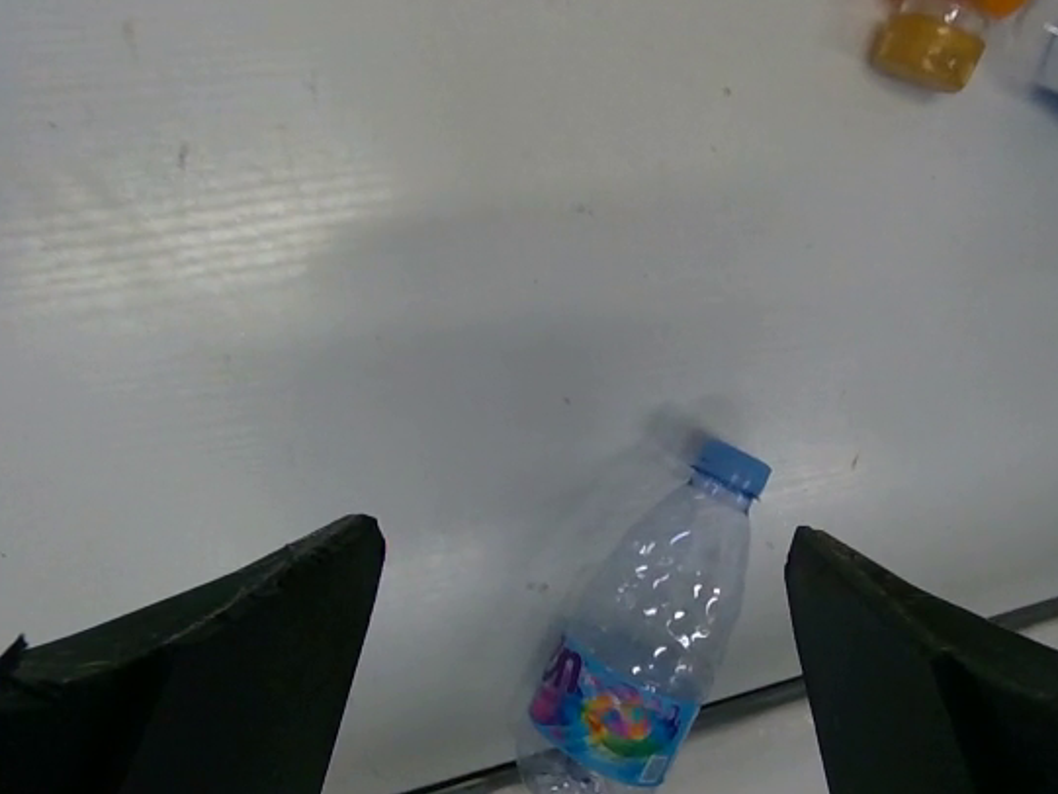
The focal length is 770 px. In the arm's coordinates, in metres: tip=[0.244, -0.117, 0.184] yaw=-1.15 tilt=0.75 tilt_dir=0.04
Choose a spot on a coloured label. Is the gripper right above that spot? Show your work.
Coloured label: pixel (622, 730)
Where the gripper would land: (462, 410)
Offset right in the image: about 0.049 m
Offset up in the image: about -0.116 m
Image right, in the arm's axes = (cos(yaw), sin(yaw)) = (cos(-1.15), sin(-1.15)) = (0.408, -0.913)
Image up, in the arm's axes = (-sin(yaw), cos(yaw)) = (0.913, 0.408)
Move = offset right * image right + offset up * image up = 0.049 * (0.408, -0.913) + (-0.116) * (0.913, 0.408) = (-0.086, -0.092) m
Target = tip + move = (0.244, -0.117) + (-0.086, -0.092) = (0.158, -0.209) m
Length of the move = sqrt((-0.086)^2 + (-0.092)^2) = 0.126 m
Lined up (within 0.02 m)? 0.126 >= 0.02, so no
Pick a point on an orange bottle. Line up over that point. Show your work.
Orange bottle: pixel (931, 42)
Where the gripper would land: (462, 410)
Offset right in the image: about 0.180 m
Offset up in the image: about 0.143 m
Image right, in the arm's axes = (cos(yaw), sin(yaw)) = (cos(-1.15), sin(-1.15)) = (0.408, -0.913)
Image up, in the arm's axes = (-sin(yaw), cos(yaw)) = (0.913, 0.408)
Move = offset right * image right + offset up * image up = 0.180 * (0.408, -0.913) + 0.143 * (0.913, 0.408) = (0.204, -0.106) m
Target = tip + move = (0.244, -0.117) + (0.204, -0.106) = (0.448, -0.223) m
Length of the move = sqrt(0.204^2 + (-0.106)^2) = 0.230 m
Already lined up (within 0.02 m)? 0.230 >= 0.02, so no
